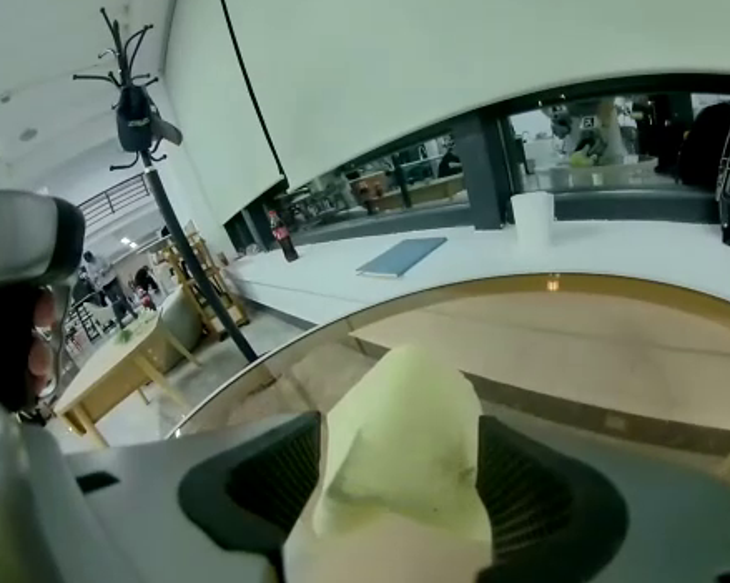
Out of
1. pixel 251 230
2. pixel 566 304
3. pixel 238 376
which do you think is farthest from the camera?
pixel 251 230

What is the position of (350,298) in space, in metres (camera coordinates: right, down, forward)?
(-0.044, 0.019, 0.736)

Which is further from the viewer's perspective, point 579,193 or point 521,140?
point 521,140

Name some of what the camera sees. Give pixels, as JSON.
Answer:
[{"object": "crumpled pale yellow paper", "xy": [394, 515]}]

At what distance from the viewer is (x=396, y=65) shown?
0.47 metres

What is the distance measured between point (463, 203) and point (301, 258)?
74.5 centimetres

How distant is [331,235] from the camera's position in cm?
121.0

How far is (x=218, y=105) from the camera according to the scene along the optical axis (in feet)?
3.90

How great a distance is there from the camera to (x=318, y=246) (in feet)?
4.00

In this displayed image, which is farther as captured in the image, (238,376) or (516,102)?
(516,102)

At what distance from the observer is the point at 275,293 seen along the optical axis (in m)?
1.30

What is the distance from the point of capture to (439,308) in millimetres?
284

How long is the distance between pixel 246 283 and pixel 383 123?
1.44 m

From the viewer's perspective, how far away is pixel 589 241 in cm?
35.5

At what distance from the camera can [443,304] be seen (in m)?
0.28

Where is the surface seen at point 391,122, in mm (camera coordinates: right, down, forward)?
(57, -424, 559)

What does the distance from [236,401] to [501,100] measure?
637 mm

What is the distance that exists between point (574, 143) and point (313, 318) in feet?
3.62
